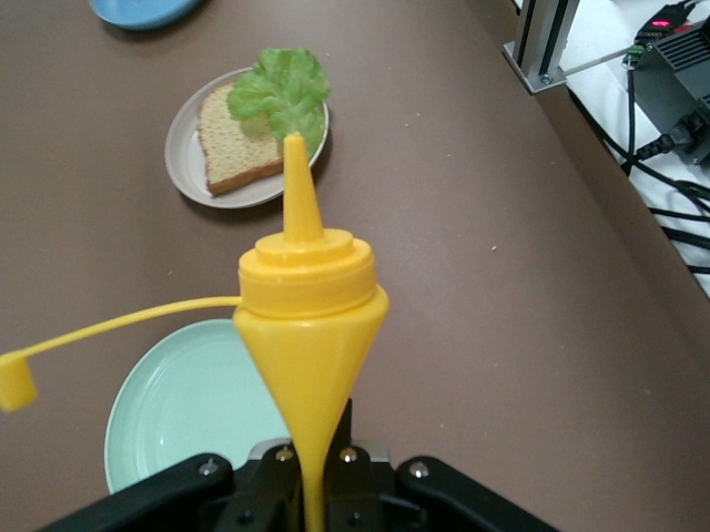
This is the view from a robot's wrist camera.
[INFO] shallower of the spot at 100,128 and the spot at 129,278: the spot at 129,278
[INFO] closer one (the spot at 297,28, the spot at 241,91): the spot at 241,91
[INFO] greater camera distance (the spot at 435,188, the spot at 226,92): the spot at 226,92
[INFO] distance from camera to the spot at 425,71: 52.1 cm
